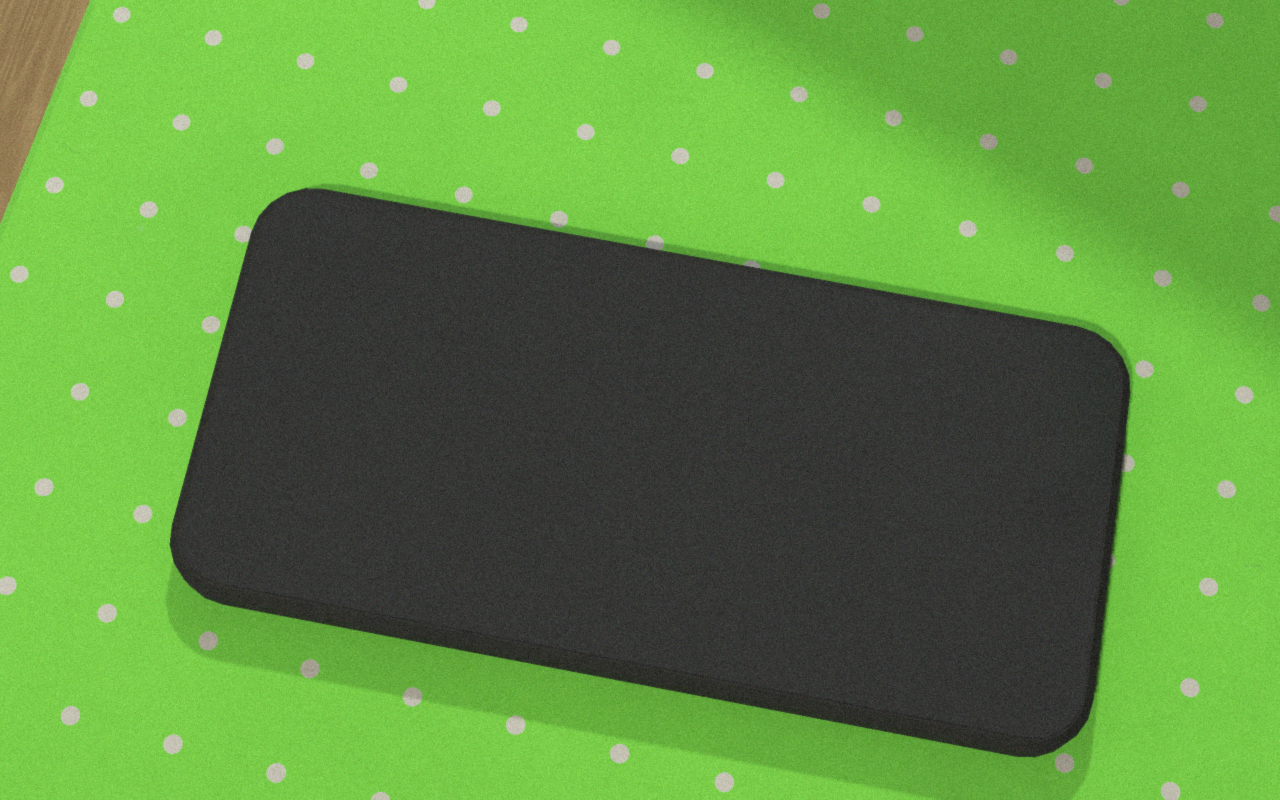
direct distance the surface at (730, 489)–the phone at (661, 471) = 1.1 cm
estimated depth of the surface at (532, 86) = 34.3 cm
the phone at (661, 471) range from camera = 31.3 cm
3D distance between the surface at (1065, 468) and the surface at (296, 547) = 12.0 cm
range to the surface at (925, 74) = 34.4 cm
